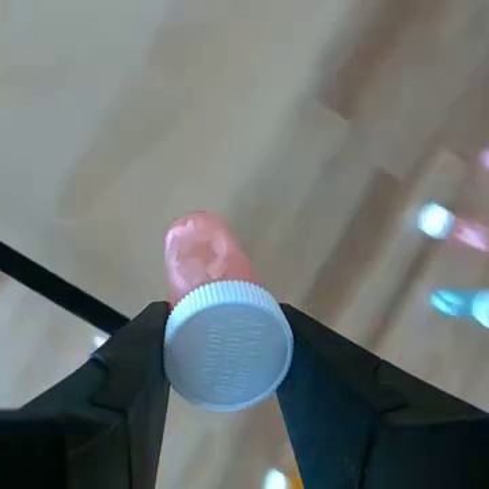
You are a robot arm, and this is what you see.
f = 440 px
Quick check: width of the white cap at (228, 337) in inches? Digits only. 1.0
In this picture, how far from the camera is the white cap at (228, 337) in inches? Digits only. 3.3
